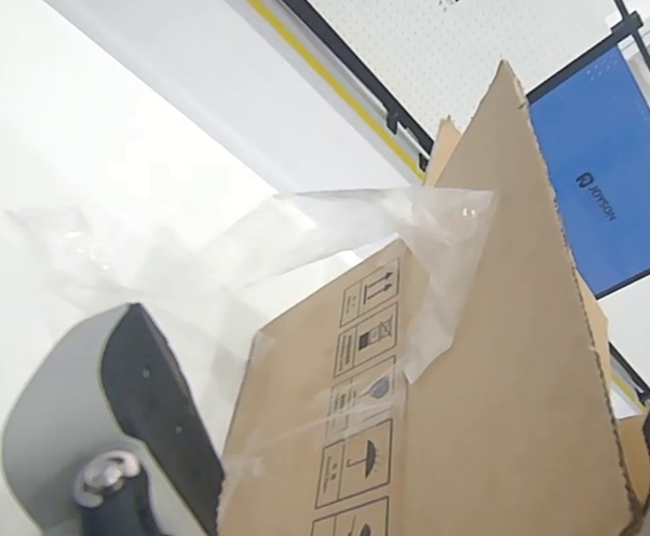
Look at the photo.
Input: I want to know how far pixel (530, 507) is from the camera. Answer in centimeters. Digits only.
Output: 12.0
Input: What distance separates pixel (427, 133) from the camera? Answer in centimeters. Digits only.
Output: 255.5
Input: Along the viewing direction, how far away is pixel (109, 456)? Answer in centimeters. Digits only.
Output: 8.5
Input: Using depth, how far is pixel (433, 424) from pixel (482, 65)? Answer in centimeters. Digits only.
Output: 241.2
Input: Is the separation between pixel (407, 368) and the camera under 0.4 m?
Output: yes
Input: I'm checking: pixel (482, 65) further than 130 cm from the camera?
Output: yes
